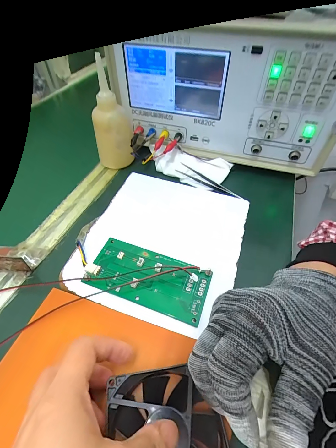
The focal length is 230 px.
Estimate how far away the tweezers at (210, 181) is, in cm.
37.6
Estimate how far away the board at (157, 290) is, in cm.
25.9
